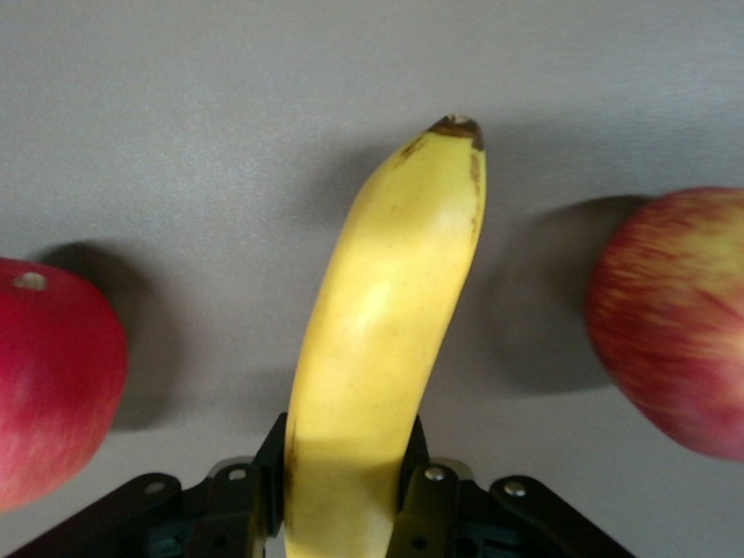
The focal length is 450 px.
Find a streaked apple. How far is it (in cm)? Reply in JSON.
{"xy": [673, 314], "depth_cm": 10.9}
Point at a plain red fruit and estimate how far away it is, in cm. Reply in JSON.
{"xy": [45, 384], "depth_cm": 12.0}
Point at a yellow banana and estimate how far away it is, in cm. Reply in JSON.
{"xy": [391, 314], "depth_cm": 11.2}
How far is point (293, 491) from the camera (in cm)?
12.3
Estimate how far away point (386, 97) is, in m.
0.15
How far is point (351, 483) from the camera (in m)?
0.12
